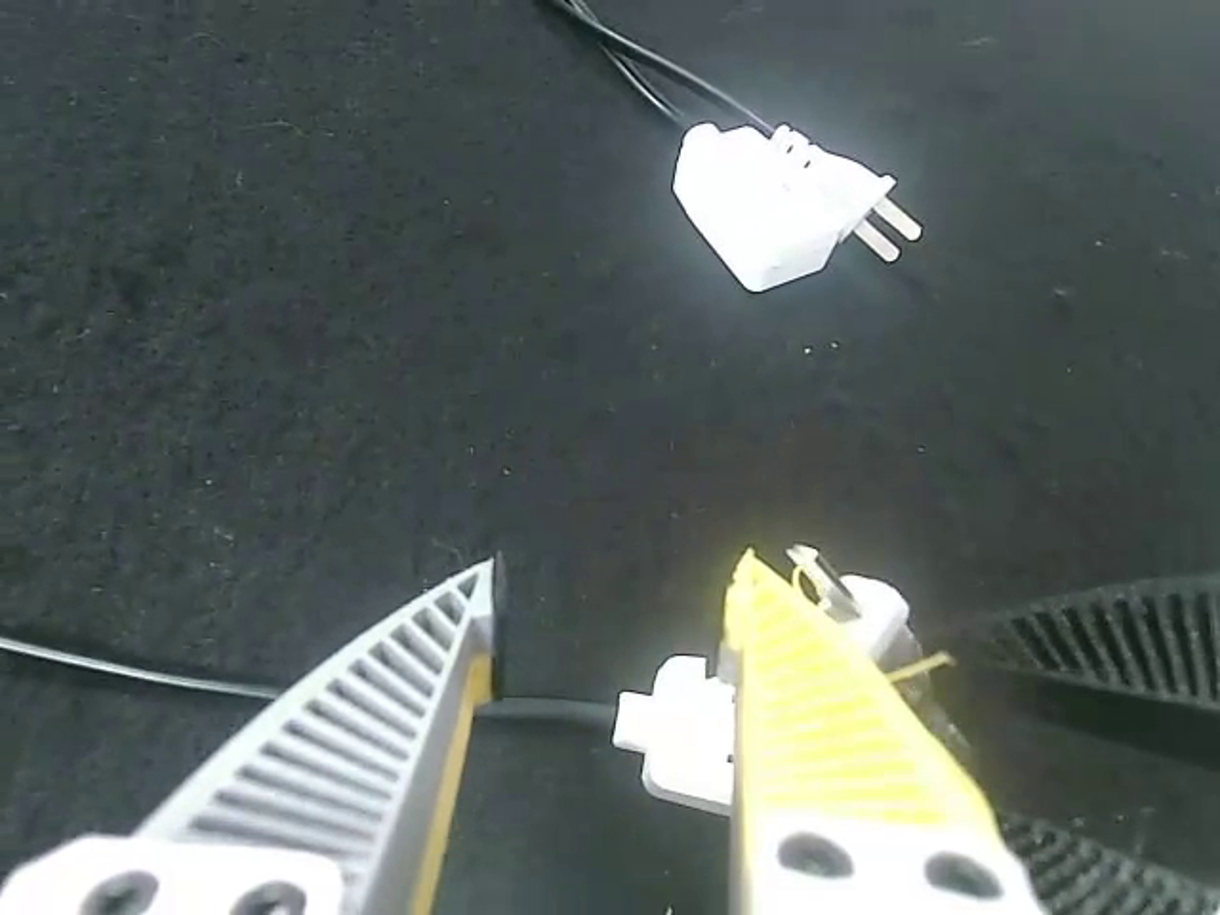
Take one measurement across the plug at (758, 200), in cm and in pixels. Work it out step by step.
True size ≈ 5.5 cm
Opposite edges: (691, 216), (875, 175)
Size in the image = √((875 - 691)² + (216 - 175)²) = 189 px
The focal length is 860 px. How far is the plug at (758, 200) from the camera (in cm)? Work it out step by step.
Depth = focal length · true size / size in the image = 860 · 5.5 / 189 = 25.0 cm
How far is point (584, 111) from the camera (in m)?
0.284
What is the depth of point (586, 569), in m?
0.206
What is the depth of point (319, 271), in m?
0.237
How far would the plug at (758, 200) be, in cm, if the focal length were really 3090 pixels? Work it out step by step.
Depth = focal length · true size / size in the image = 3090 · 5.5 / 189 = 89.9 cm
